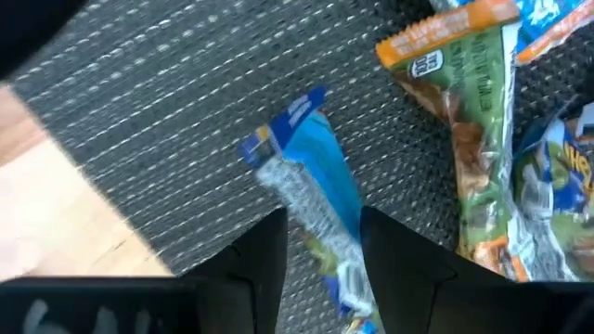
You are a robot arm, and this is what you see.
How much farther from the viewer is the spot at pixel column 312, row 295 than the spot at pixel column 39, row 29 in cm? Answer in JSON.
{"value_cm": 5.9}
How far from the camera would you say the spot at pixel column 201, row 30 is in cm? Answer in JSON.
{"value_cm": 10.7}
Would you say the spot at pixel column 284, row 186 or the spot at pixel column 439, row 201 is farther from the camera? Answer in JSON.
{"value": "spot at pixel column 439, row 201"}
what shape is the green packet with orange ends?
It's long and narrow, roughly rectangular.
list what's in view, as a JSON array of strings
["black gripper fingers", "blue and silver wrapper", "green and orange wrapper", "other colorful wrappers", "dark textured mat", "light wood-colored surface"]
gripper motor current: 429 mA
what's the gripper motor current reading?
429 mA
Guess how far the blue bar located at column 311, row 190 is from the lens. Use cm. Answer in JSON.
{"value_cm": 10.6}
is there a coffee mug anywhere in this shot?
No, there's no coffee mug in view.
